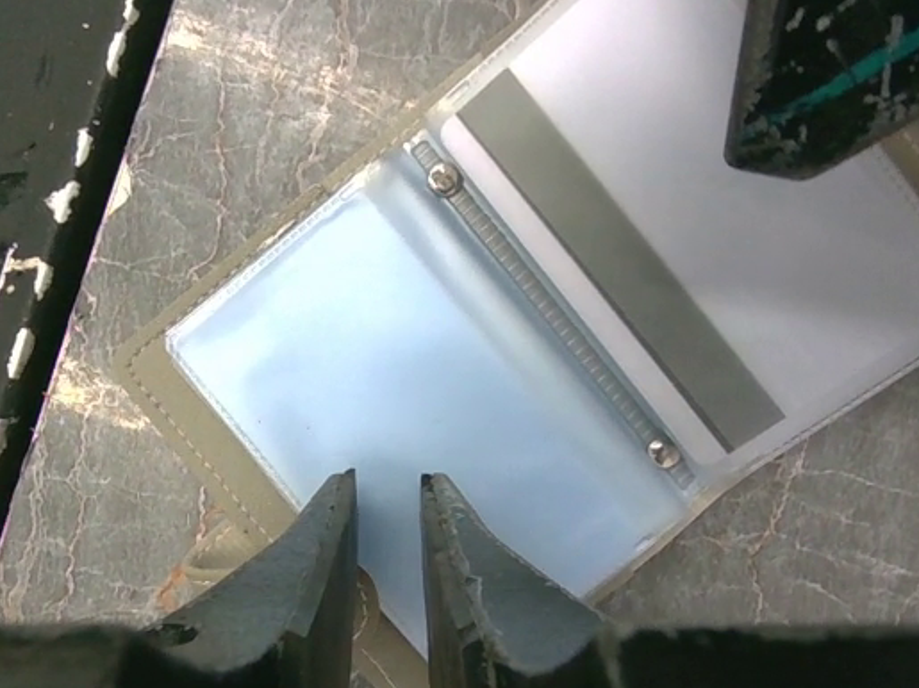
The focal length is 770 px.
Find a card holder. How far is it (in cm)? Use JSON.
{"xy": [559, 314], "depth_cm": 15.3}
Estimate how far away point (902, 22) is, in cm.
8.5
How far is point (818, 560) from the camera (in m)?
0.17
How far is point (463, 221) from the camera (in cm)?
15.2
